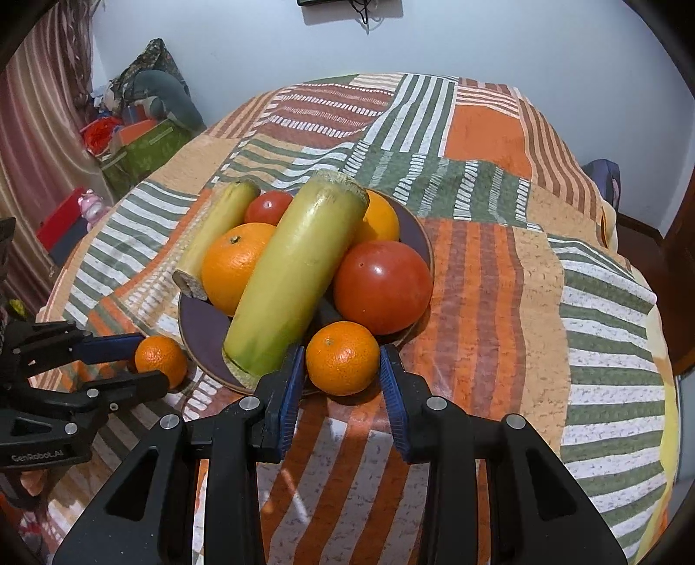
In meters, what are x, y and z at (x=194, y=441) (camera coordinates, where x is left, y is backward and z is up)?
(0.043, -0.061, -0.045)

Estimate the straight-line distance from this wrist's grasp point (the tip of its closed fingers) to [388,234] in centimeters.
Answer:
8.0

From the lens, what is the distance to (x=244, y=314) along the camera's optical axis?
4.72 inches

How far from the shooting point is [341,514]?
0.090 metres

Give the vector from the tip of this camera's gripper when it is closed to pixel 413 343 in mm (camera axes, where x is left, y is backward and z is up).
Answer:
(-40, -12, 6)

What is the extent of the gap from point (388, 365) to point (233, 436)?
0.063m

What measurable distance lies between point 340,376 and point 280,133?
34.4cm

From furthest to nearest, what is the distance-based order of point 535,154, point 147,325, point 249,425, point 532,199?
point 535,154
point 532,199
point 147,325
point 249,425

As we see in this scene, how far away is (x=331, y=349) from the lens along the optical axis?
0.357 feet

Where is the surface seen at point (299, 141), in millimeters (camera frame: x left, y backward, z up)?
(54, -321, 198)

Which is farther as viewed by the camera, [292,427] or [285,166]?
[285,166]

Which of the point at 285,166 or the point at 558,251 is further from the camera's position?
the point at 285,166

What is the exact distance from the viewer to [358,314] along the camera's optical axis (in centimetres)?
12.6

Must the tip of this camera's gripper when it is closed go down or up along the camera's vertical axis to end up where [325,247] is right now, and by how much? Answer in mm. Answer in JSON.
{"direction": "up", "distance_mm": 55}

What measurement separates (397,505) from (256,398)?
0.274 feet

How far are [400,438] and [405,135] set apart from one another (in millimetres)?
343

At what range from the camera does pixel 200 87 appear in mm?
991

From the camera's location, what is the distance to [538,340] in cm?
12.4

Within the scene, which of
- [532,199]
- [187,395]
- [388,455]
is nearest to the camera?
[388,455]

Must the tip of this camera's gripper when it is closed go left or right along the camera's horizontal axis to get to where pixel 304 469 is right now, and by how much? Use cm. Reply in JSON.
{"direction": "left", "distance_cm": 1.8}

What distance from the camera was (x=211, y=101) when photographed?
1.067 meters

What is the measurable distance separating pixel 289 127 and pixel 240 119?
12.2cm

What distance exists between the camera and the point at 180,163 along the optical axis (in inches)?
12.98

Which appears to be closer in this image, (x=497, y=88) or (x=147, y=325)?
(x=147, y=325)

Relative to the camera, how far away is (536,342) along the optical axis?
124 mm

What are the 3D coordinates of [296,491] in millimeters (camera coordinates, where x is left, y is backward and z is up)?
(20, -100, -97)

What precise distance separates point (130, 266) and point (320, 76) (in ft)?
3.750
